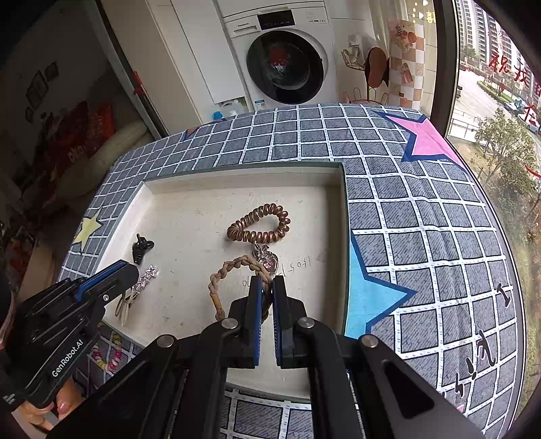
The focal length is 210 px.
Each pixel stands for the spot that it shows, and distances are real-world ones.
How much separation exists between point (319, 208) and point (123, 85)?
1385 mm

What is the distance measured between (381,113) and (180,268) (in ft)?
1.34

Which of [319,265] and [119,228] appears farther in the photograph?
[119,228]

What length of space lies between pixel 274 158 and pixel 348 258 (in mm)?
190

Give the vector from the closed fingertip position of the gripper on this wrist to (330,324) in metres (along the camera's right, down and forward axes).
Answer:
(0.049, 0.036, 0.015)

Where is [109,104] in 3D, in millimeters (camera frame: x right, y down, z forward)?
(-1196, -970, 1038)

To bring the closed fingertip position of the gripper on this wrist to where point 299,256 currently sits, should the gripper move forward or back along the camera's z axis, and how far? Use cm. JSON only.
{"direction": "forward", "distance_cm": 5.5}

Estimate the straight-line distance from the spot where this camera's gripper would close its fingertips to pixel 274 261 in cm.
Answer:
5.2

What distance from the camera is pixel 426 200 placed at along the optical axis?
0.18m

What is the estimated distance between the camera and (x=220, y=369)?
5.2 centimetres

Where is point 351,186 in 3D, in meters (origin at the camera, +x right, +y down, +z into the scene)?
(0.098, -0.051, 0.219)

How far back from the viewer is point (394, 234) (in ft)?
0.57

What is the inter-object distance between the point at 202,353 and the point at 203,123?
4.259ft

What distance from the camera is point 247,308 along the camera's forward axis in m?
0.09

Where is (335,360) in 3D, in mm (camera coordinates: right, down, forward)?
(22, 40, 53)

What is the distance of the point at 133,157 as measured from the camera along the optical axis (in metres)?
0.44

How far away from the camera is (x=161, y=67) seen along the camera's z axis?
28.97 inches

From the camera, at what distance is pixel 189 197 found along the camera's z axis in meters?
0.27

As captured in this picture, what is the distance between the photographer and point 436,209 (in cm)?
17.3

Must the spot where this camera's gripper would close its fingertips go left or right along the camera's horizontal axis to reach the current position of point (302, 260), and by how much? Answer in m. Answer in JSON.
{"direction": "right", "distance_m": 0.033}

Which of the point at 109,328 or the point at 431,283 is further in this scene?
the point at 109,328

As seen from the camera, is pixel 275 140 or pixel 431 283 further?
pixel 275 140

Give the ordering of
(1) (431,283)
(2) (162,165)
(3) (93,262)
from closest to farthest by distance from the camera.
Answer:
(1) (431,283) < (3) (93,262) < (2) (162,165)

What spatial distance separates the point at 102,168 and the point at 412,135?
127.4cm

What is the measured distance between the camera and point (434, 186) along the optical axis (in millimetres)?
189

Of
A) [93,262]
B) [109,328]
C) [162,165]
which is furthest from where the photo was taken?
[162,165]

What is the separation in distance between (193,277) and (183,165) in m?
0.22
